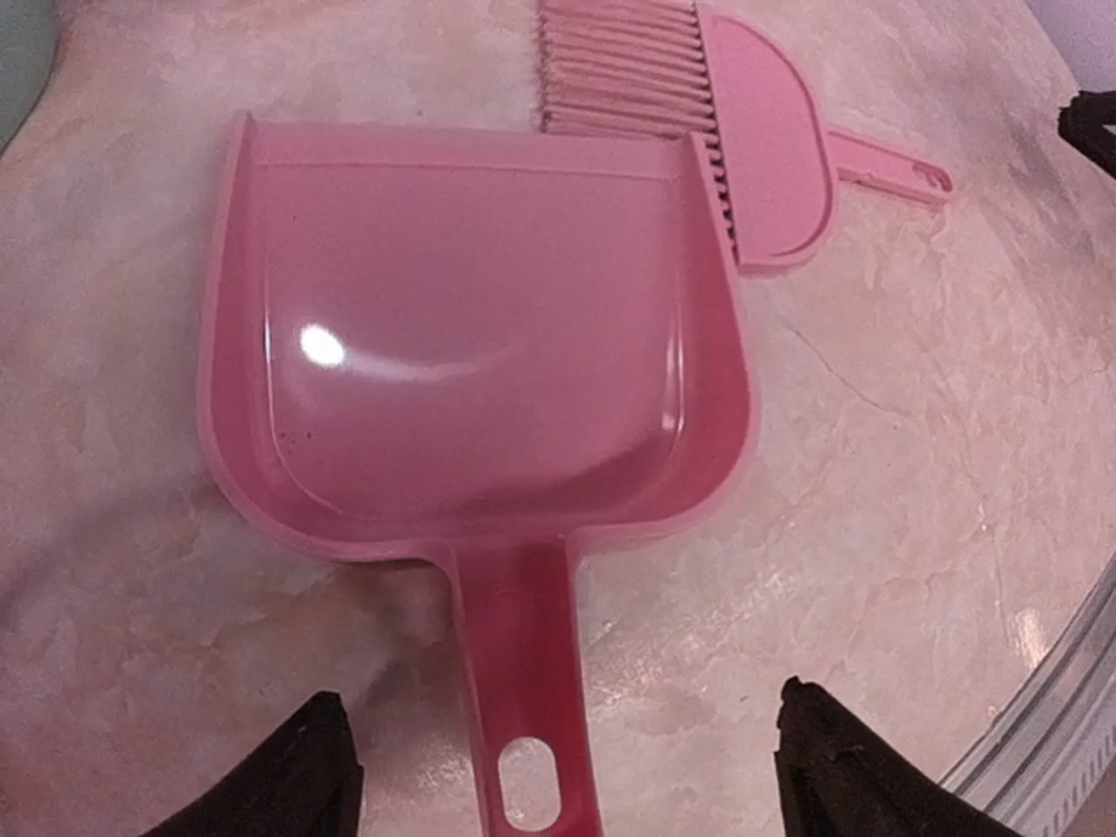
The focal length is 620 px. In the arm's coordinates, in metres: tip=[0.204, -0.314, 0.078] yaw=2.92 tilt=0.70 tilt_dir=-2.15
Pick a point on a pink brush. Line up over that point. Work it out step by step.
Pink brush: pixel (633, 68)
Spot straight below the gripper: (518, 678)
Error right in the image ≈ 0.050 m
Error up in the image ≈ 0.198 m
Image right, in the arm's axes = (cos(yaw), sin(yaw)) = (cos(2.92), sin(2.92)) = (-0.976, 0.220)
Image up, in the arm's axes = (-sin(yaw), cos(yaw)) = (-0.220, -0.976)
Move = error right × image right + error up × image up = 0.050 × (-0.976, 0.220) + 0.198 × (-0.220, -0.976) = (-0.092, -0.182) m
Goal = tip + move = (0.204, -0.314) + (-0.092, -0.182) = (0.112, -0.496) m
Distance to move = √((-0.092)² + (-0.182)²) = 0.204 m
Lined up to begin with (within 0.02 m)? 0.204 ≥ 0.02, so no
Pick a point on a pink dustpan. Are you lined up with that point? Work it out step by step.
Pink dustpan: pixel (475, 370)
Spot straight below the gripper: (518, 678)
Error right in the image ≈ -0.005 m
Error up in the image ≈ 0.079 m
Image right, in the arm's axes = (cos(yaw), sin(yaw)) = (cos(2.92), sin(2.92)) = (-0.976, 0.220)
Image up, in the arm's axes = (-sin(yaw), cos(yaw)) = (-0.220, -0.976)
Move = error right × image right + error up × image up = -0.005 × (-0.976, 0.220) + 0.079 × (-0.220, -0.976) = (-0.013, -0.078) m
Goal = tip + move = (0.204, -0.314) + (-0.013, -0.078) = (0.191, -0.392) m
Distance to move = √((-0.013)² + (-0.078)²) = 0.079 m
Lined up (within 0.02 m)? 0.079 ≥ 0.02, so no
